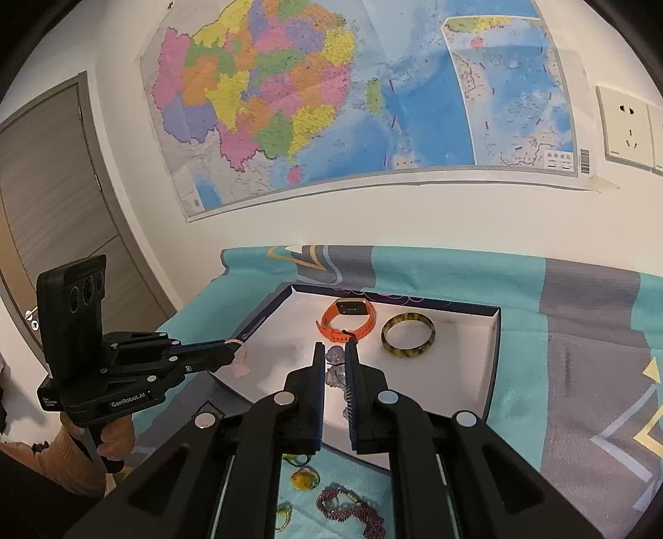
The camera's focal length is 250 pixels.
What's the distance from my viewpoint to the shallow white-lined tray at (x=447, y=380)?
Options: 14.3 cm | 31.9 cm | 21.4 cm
21.4 cm

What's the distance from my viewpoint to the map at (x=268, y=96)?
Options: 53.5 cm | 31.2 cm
31.2 cm

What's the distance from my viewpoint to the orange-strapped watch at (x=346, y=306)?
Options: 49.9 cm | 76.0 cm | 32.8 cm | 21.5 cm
32.8 cm

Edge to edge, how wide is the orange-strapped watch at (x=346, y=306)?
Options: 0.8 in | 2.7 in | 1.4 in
2.7 in

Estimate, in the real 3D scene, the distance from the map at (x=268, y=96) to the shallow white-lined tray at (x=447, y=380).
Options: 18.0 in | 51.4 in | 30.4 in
18.0 in

